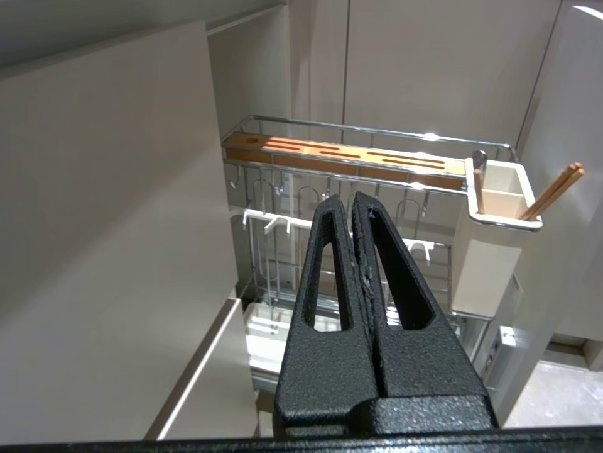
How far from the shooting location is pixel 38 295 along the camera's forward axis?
246 millimetres

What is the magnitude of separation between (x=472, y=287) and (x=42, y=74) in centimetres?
48.9

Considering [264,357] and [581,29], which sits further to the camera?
[264,357]

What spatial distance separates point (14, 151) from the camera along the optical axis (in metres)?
0.217

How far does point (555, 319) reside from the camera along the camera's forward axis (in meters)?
0.458

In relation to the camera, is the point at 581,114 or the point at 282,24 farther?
the point at 282,24

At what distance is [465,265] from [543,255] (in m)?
0.095

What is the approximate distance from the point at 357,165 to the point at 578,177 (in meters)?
0.277

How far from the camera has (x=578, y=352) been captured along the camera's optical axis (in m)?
0.964

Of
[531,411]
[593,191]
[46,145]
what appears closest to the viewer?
[46,145]

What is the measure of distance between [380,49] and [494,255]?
0.410 meters

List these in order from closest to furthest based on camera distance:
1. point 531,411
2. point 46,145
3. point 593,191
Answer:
point 46,145 → point 593,191 → point 531,411

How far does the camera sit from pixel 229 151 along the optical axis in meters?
0.630

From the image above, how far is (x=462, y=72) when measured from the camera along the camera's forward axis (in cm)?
67.3

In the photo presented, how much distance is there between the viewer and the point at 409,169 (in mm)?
559

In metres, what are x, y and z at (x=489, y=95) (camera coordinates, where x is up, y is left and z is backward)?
(0.221, -0.318, -0.680)

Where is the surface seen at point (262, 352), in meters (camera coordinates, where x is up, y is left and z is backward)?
(-0.246, 0.077, -0.794)

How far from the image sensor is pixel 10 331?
0.762 feet

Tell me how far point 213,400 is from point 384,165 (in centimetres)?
39.4

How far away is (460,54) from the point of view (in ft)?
2.161

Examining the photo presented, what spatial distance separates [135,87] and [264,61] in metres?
0.421

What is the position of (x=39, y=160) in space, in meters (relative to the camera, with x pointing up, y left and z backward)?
(0.037, 0.147, -0.232)
